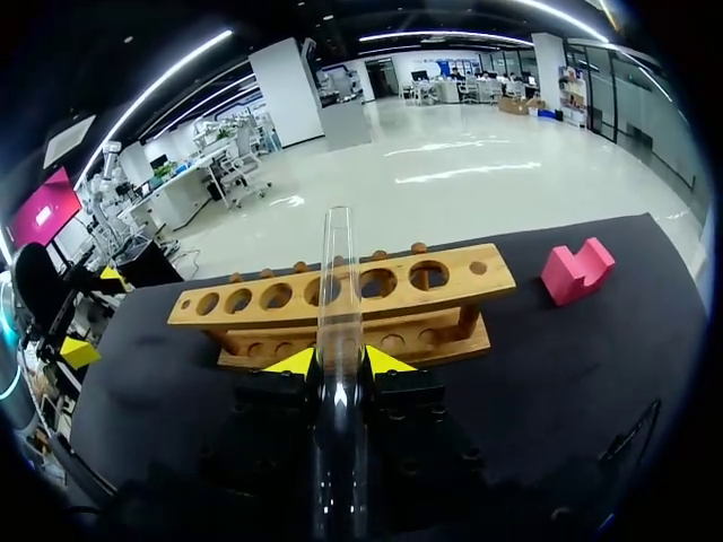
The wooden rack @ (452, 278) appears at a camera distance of 12 cm.
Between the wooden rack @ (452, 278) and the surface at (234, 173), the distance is 313 cm.
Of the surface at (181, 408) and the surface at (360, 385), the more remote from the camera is the surface at (181, 408).
